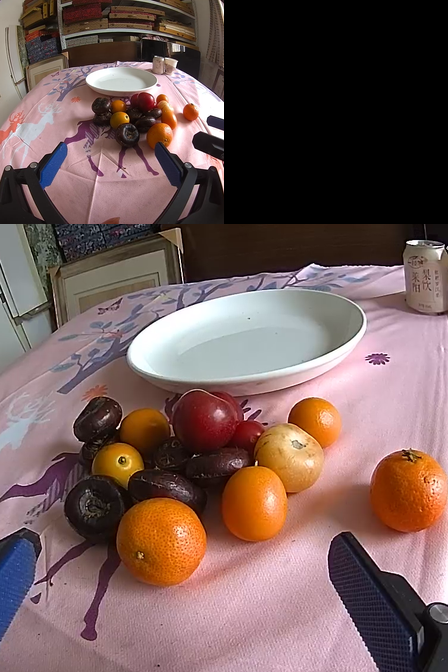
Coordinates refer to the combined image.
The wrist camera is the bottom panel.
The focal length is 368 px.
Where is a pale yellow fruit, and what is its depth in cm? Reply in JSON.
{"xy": [291, 457], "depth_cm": 20.3}
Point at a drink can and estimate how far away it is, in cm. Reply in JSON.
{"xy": [427, 277], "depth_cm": 34.7}
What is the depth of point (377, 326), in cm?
37.5
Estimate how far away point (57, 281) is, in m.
1.486
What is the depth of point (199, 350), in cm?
42.2
